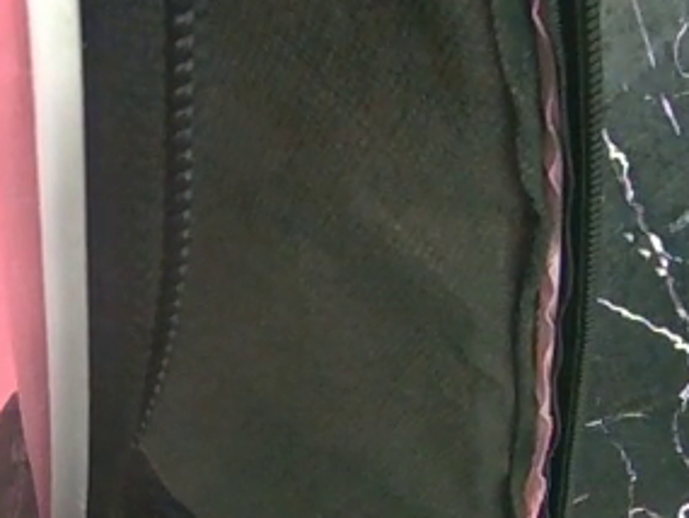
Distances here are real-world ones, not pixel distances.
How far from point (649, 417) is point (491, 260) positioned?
0.085m

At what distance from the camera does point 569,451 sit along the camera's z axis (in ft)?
1.028

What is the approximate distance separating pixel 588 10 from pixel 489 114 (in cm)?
3.0

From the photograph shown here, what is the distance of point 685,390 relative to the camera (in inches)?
12.68

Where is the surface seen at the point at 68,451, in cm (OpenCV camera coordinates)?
(-2.7, 1.9, 10.2)

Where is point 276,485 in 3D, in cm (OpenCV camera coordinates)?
(-1.8, 6.0, 28.3)

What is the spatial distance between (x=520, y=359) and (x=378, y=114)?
8.3 cm

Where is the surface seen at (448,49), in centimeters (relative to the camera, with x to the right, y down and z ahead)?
(2.1, -4.5, 24.0)

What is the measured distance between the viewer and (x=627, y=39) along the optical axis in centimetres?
26.2

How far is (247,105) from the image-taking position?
0.228 meters

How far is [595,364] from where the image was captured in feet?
1.011

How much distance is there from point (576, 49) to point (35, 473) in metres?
0.182

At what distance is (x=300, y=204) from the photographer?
0.801ft

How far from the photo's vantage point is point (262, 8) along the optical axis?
0.220 metres

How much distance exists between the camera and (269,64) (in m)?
0.226

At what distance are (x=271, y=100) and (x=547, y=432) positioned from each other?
0.427 feet

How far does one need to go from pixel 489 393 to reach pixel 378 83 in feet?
0.310

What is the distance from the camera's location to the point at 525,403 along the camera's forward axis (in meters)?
0.296
